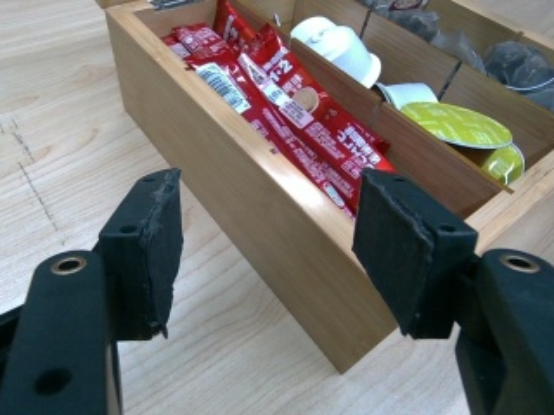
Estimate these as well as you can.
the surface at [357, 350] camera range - 0.156 m
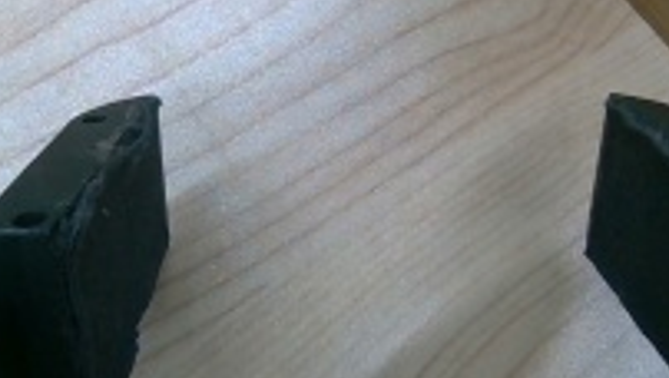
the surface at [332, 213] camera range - 0.111 m
